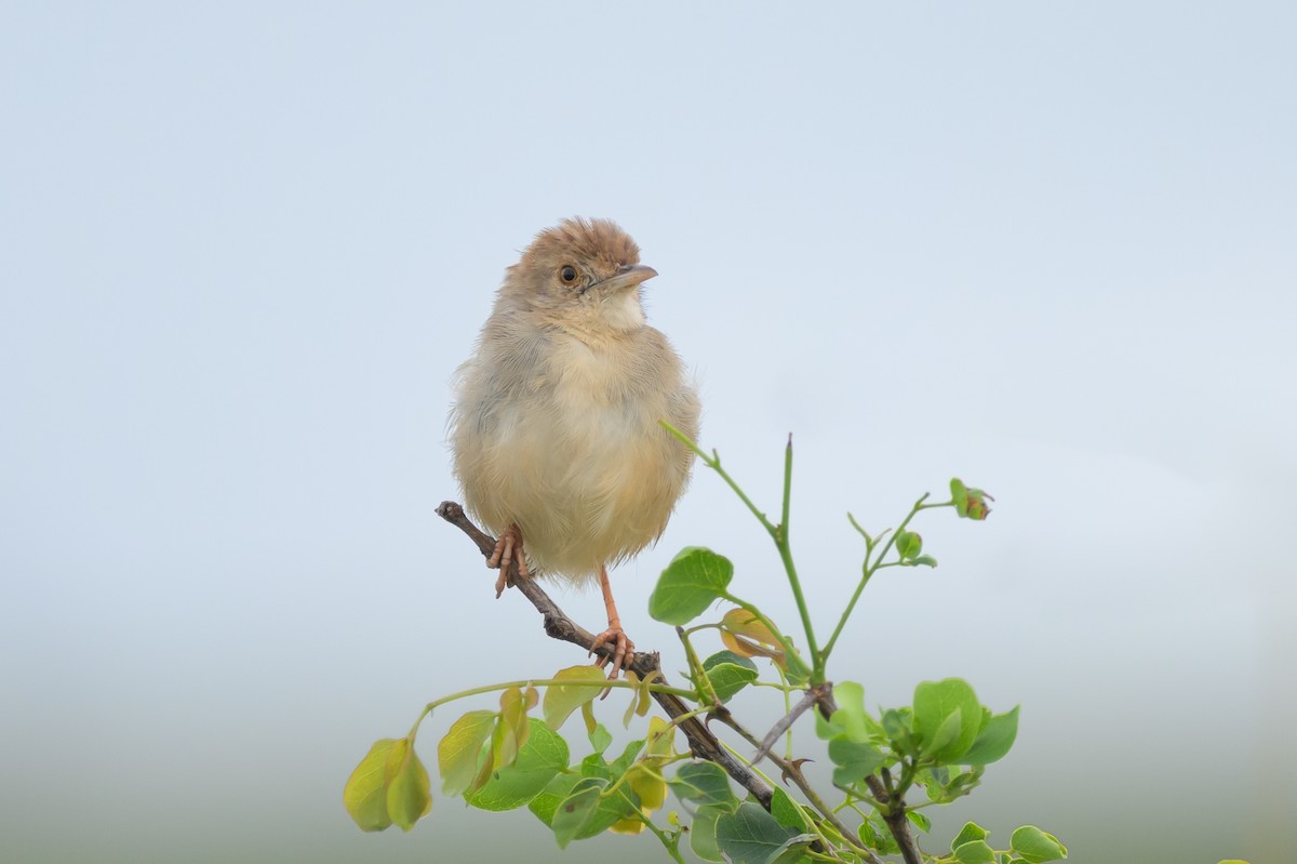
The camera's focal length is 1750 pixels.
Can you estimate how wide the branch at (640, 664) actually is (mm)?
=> Measured across, the branch at (640, 664) comes to 5 millimetres.
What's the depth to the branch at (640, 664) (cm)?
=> Along the camera's viewing axis, the branch at (640, 664) is 31.9 centimetres out.
